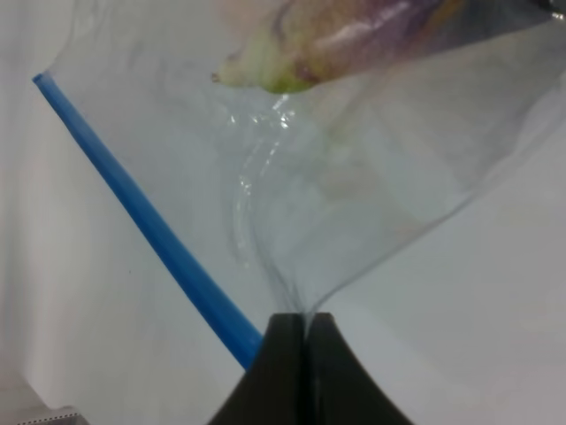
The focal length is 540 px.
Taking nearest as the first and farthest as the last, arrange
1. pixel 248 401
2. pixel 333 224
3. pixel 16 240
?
pixel 248 401
pixel 333 224
pixel 16 240

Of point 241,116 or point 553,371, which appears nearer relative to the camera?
point 553,371

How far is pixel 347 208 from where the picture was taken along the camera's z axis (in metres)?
0.228

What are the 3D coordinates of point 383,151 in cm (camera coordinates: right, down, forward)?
(4.0, -2.5, 21.7)

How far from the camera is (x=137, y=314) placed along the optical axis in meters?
0.339

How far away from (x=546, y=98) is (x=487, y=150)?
0.96 inches

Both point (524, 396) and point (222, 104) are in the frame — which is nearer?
point (524, 396)

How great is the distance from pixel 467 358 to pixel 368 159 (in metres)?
0.085

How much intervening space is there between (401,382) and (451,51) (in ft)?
0.399

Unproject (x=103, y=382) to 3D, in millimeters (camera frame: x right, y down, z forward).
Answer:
(-121, 113, 363)

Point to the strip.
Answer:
(141, 212)

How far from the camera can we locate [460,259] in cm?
18.7

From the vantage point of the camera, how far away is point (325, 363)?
0.093 metres

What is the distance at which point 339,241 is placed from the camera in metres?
0.230

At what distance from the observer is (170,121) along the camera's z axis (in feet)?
1.064

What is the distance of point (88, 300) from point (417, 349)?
265mm

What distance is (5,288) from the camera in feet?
1.613

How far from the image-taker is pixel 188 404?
29.7 centimetres
